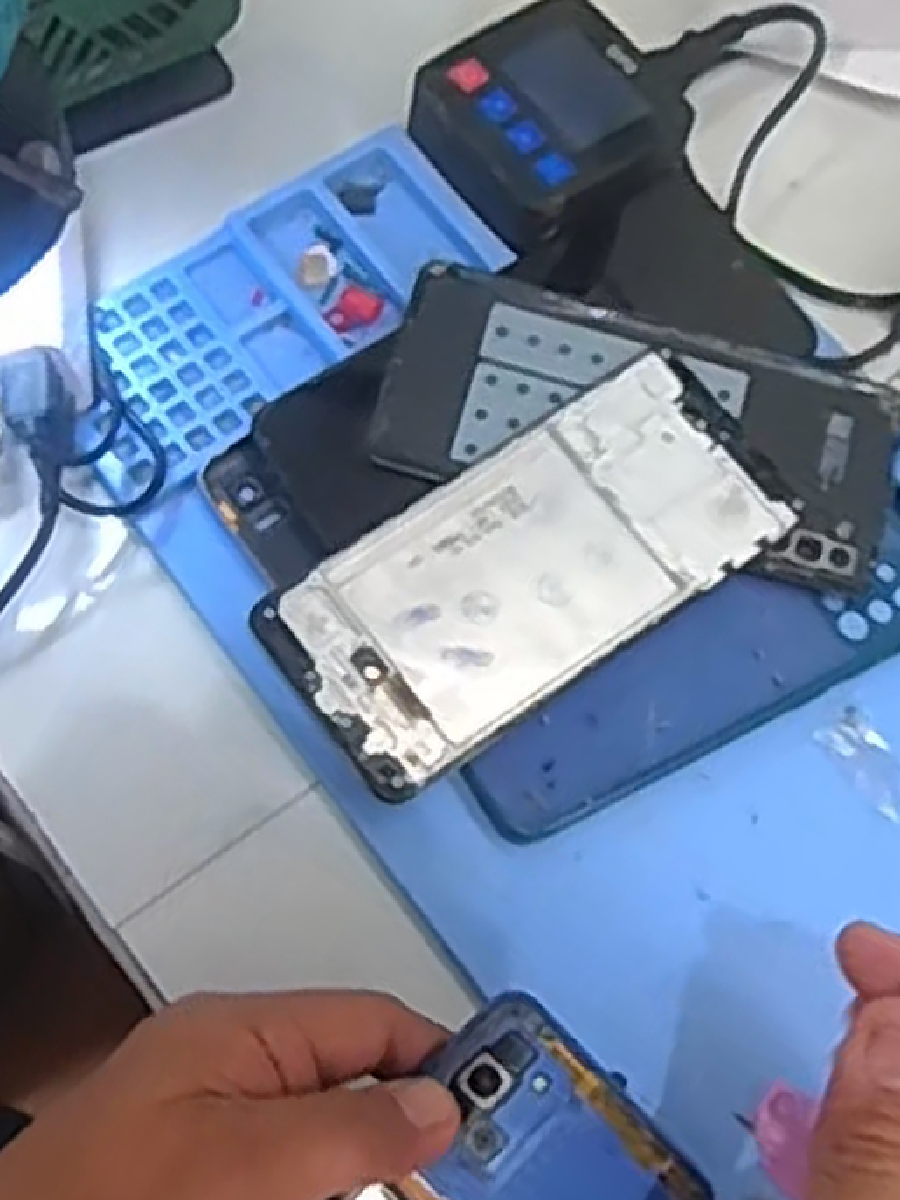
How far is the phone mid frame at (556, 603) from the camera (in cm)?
40.6
